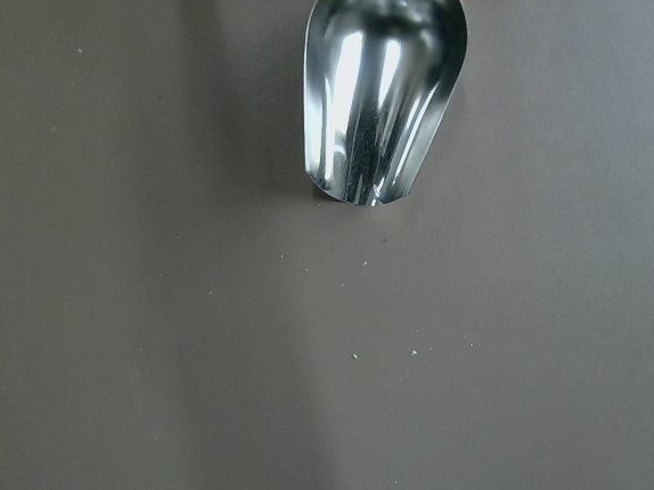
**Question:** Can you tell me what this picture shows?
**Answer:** A shiny metal scoop reaches in from the top of the view over a plain grey-brown surface dotted with a few small pale specks.

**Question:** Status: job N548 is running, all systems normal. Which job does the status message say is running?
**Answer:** N548

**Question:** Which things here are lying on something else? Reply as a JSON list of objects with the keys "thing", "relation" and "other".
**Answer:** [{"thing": "small pale specks", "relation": "on", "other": "grey-brown surface"}]

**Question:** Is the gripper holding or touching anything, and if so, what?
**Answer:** Can't tell; no gripper fingers are visible

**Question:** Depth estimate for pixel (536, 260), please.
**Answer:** 346 mm

